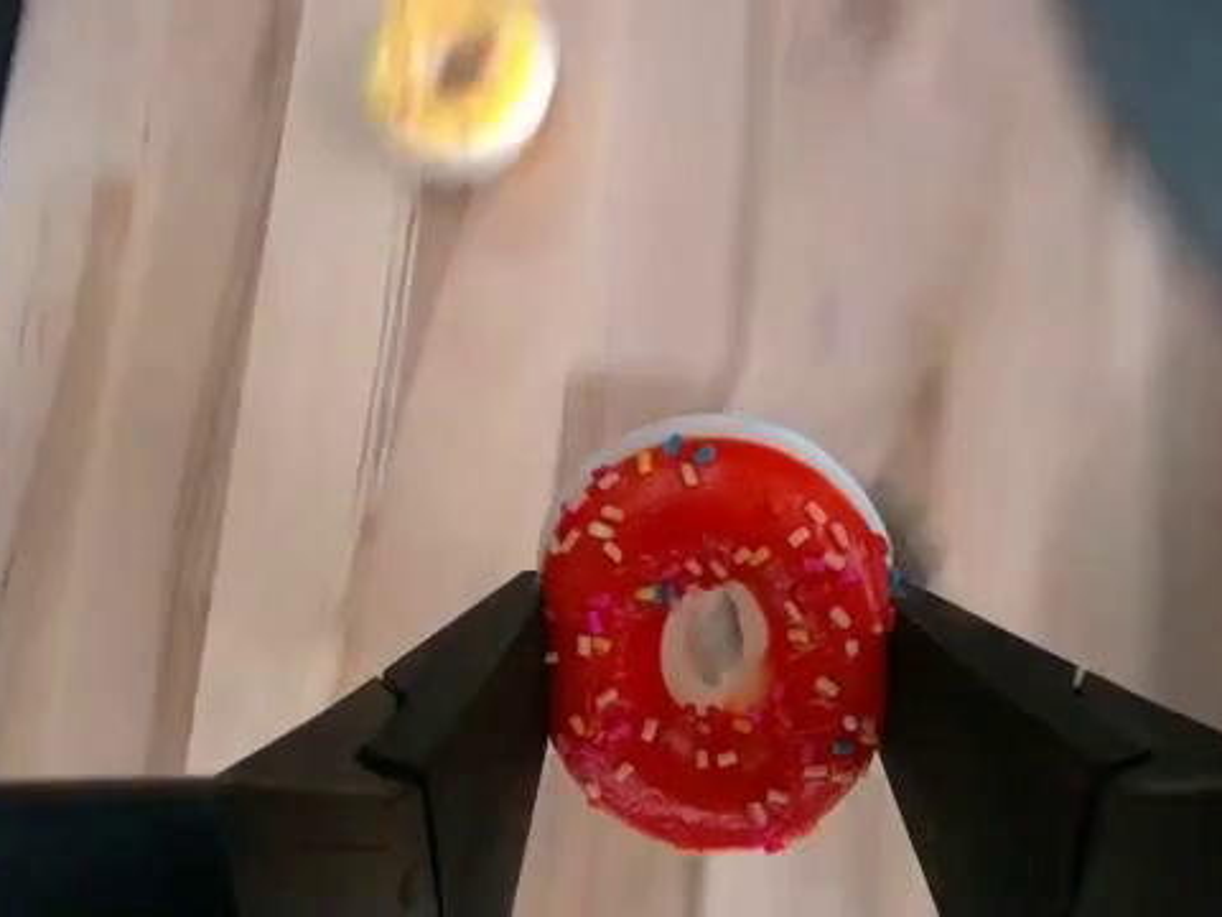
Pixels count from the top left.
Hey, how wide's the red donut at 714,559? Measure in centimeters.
About 3.6 cm.
